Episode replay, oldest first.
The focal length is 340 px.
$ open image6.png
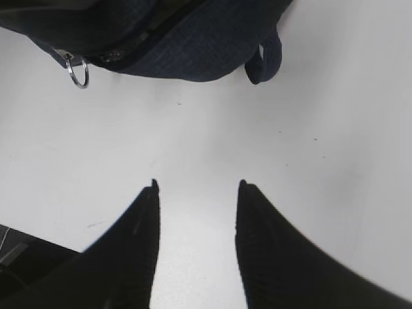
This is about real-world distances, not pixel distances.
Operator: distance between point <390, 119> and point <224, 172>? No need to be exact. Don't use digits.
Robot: Six inches.
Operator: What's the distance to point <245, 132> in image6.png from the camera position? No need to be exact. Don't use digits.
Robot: Eleven inches.
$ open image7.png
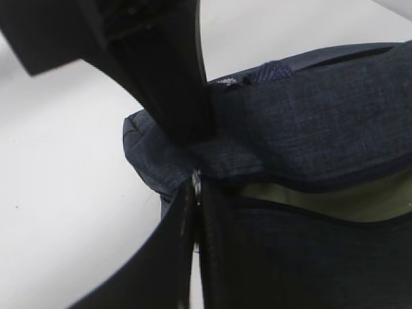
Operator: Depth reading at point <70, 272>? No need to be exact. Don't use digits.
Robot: Twelve inches.
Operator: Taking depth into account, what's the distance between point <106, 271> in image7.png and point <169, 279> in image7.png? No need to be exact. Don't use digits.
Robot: Eleven inches.
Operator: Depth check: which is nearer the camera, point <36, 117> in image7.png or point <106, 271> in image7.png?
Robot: Point <106, 271> in image7.png.
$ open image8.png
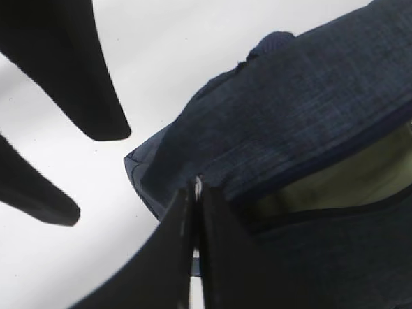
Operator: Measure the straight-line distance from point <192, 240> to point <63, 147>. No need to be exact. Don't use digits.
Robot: Fourteen inches.
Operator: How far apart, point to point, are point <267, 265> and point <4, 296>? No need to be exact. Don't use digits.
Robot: Fourteen inches.
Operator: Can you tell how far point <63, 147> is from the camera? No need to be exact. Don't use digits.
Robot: Sixteen inches.
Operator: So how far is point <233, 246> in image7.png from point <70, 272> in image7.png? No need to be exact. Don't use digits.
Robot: Eleven inches.
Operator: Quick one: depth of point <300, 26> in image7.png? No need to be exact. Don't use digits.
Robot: Eighteen inches.
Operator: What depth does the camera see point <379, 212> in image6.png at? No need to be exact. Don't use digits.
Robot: Eleven inches.
